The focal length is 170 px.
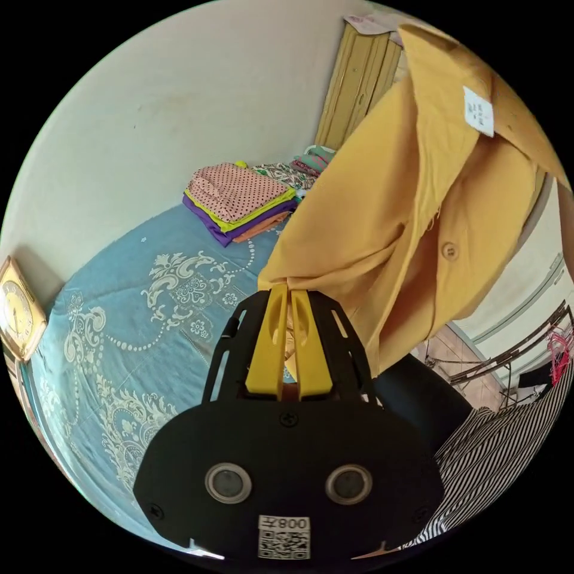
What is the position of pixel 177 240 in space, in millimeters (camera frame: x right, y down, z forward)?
(-368, -170, 473)

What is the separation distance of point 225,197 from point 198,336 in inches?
16.00

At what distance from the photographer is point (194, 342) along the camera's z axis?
1.094ft

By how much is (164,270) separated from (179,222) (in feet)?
0.755

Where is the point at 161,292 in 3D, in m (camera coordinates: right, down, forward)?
(-0.340, 0.002, 0.373)

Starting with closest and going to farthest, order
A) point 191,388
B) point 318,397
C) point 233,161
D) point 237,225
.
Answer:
point 318,397 < point 191,388 < point 237,225 < point 233,161

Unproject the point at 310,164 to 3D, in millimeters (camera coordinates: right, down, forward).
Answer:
(126, -738, 809)

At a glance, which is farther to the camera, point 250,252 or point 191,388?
point 250,252

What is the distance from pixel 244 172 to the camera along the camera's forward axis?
53.3 centimetres

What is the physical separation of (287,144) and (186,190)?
73.5 cm

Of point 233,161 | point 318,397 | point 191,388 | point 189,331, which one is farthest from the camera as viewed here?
point 233,161

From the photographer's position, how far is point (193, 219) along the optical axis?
54.0 cm

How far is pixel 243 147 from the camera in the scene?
0.641m

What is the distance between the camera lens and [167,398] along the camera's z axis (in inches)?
9.68

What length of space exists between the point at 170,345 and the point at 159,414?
154 millimetres

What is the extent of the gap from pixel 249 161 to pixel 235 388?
3.353ft

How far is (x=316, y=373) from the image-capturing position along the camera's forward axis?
0.066 m

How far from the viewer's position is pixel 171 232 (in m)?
0.485

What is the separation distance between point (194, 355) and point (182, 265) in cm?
26.6

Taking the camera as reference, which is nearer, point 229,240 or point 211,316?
point 211,316

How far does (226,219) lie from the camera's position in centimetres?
42.7

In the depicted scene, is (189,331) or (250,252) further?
(250,252)

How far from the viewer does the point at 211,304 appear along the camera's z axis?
39.5 centimetres
